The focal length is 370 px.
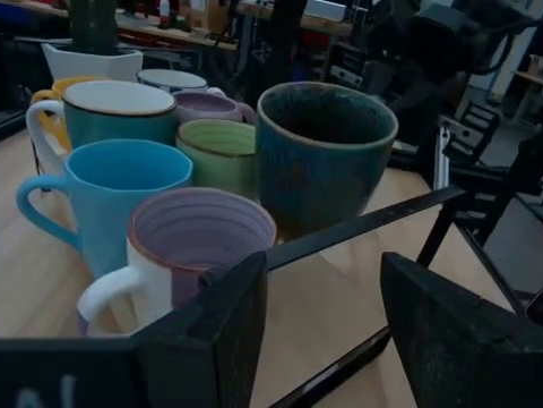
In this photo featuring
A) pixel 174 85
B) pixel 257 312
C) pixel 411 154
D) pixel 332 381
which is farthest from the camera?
pixel 411 154

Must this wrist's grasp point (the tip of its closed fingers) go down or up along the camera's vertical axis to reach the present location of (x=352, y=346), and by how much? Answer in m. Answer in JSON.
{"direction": "down", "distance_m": 0.090}

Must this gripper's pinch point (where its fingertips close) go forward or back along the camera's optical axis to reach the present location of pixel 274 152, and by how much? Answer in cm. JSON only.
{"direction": "forward", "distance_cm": 14.2}

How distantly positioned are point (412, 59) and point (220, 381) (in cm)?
37.0

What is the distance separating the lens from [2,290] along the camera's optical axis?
12.85 inches

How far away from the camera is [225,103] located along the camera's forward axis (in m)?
0.42

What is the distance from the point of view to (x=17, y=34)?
8.329ft

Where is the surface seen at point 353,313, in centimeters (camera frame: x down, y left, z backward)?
(9.4, -7.1, -30.9)

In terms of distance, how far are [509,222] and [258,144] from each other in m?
3.05

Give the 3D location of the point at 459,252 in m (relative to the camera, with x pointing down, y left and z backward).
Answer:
(0.070, -0.275, -0.516)

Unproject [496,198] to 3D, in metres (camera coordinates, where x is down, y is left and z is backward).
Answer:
(-0.011, -0.490, -0.765)

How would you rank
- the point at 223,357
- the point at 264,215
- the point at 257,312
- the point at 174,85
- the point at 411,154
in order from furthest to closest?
the point at 411,154, the point at 174,85, the point at 264,215, the point at 257,312, the point at 223,357

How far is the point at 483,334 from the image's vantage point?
0.06 meters

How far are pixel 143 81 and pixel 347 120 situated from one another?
263 millimetres

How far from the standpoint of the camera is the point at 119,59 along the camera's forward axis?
22.20 inches

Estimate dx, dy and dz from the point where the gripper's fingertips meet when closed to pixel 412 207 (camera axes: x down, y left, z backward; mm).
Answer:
(-18, -64, -97)

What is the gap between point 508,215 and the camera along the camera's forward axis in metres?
2.80

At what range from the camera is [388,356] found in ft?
1.08

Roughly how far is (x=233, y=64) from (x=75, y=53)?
243.8cm

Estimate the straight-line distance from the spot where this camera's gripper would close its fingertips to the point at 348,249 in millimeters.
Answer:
372

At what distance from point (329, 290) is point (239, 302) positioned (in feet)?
0.88

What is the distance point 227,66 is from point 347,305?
2819 mm

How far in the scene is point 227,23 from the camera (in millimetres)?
2723

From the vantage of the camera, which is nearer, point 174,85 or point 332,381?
point 332,381

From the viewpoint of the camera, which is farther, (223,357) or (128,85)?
(128,85)

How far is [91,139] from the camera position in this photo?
31.1cm
